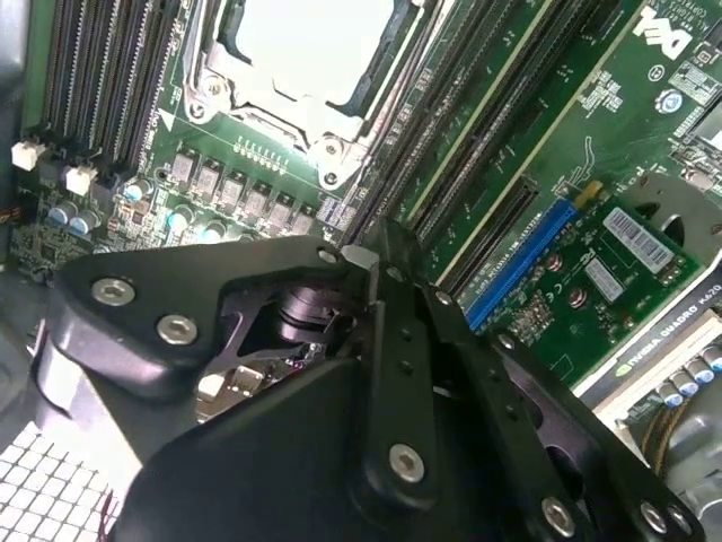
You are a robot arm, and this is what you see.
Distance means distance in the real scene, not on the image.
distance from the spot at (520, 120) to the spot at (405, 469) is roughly 0.14 metres
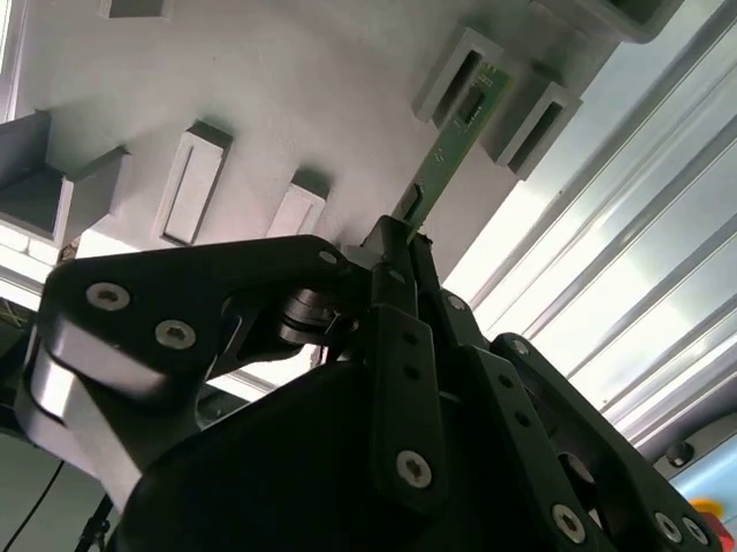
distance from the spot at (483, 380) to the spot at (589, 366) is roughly 0.21 metres
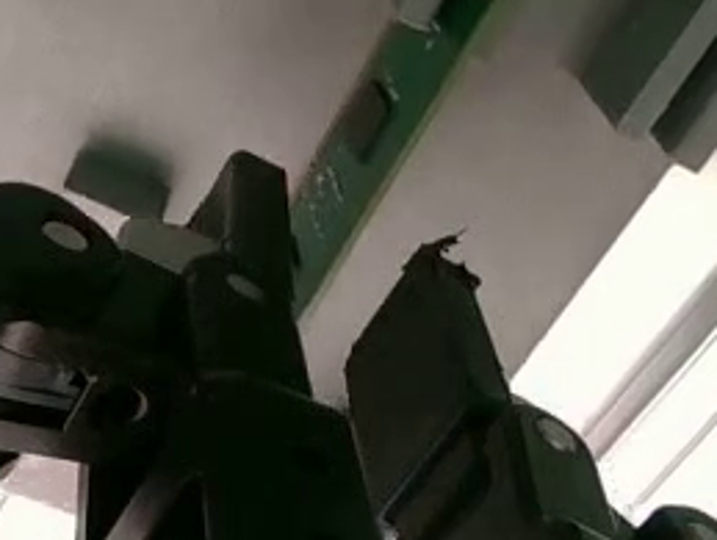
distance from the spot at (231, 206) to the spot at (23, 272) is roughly 0.04 metres
